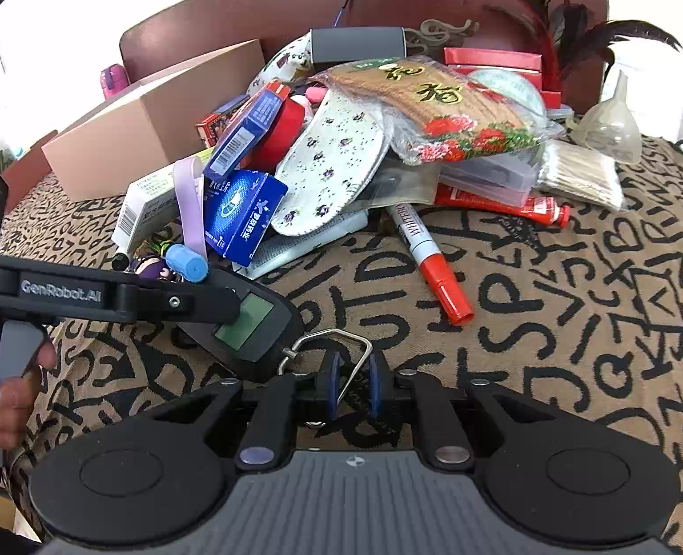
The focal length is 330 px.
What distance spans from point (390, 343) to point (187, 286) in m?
0.105

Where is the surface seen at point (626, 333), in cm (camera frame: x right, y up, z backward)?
(17.0, -3.4, -14.3)

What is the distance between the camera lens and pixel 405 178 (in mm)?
196

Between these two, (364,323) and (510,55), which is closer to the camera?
(364,323)

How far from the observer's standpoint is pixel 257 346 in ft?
0.531

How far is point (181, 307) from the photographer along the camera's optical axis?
5.26 inches

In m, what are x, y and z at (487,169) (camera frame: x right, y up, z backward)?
(0.098, 0.073, -0.201)

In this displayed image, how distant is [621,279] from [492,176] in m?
0.119

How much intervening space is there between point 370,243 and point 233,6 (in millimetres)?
477

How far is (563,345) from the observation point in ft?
0.494

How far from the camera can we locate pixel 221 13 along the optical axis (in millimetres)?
390

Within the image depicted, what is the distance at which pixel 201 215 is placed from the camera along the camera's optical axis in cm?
21.4

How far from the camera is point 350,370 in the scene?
0.528ft

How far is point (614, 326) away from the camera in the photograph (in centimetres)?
14.9

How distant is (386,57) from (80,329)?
389mm

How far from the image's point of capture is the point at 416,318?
18.1 centimetres

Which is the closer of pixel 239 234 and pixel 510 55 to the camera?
pixel 239 234

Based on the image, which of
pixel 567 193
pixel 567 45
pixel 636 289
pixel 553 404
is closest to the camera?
pixel 553 404

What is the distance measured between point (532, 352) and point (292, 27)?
1.663 feet

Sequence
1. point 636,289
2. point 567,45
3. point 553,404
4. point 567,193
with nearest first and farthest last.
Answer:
point 553,404 → point 636,289 → point 567,193 → point 567,45

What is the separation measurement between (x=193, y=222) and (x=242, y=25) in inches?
16.13

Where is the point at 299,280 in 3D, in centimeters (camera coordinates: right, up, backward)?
(-2.6, -0.2, -21.2)

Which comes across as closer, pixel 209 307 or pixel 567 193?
pixel 209 307
